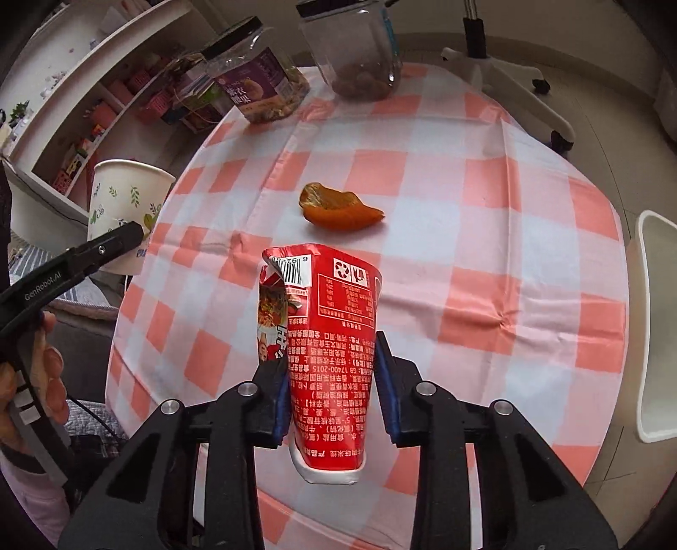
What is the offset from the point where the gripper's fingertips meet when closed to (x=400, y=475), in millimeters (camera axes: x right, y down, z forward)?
(42, 100, 7)

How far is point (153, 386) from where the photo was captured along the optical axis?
242mm

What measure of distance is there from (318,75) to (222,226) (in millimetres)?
320

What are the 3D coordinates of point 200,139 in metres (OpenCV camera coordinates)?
(-0.710, -0.703, 1.071)

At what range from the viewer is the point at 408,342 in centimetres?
17.1

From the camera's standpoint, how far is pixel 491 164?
7.45 inches

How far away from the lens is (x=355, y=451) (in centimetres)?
8.1

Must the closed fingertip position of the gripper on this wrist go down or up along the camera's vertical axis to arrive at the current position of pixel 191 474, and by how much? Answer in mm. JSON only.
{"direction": "down", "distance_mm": 23}

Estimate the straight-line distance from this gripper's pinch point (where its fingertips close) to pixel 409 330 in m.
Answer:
0.07

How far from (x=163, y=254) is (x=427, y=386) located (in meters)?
0.38

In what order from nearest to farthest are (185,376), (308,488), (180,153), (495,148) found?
1. (308,488)
2. (495,148)
3. (185,376)
4. (180,153)

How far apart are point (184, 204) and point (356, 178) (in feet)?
0.93

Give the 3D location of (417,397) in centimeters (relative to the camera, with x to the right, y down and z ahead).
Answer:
(2.5, 3.8, 7.4)

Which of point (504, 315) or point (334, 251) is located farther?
point (504, 315)

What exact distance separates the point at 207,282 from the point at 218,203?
0.11 meters

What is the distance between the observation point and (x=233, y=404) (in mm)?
69

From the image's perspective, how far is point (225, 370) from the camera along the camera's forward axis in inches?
8.45

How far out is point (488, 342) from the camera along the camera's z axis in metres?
0.15

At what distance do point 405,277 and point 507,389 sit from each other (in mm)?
111

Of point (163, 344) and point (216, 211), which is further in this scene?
point (216, 211)

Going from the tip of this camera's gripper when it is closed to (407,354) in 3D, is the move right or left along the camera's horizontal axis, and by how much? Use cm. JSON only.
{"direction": "right", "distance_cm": 4.6}

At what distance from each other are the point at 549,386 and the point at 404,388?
0.434 feet

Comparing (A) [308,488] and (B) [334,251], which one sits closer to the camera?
(B) [334,251]

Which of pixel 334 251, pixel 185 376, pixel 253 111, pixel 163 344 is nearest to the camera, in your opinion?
pixel 334 251

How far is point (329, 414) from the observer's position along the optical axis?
8.3cm

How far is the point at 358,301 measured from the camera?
0.10 m

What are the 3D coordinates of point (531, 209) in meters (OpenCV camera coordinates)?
(0.156, -0.054, 0.164)
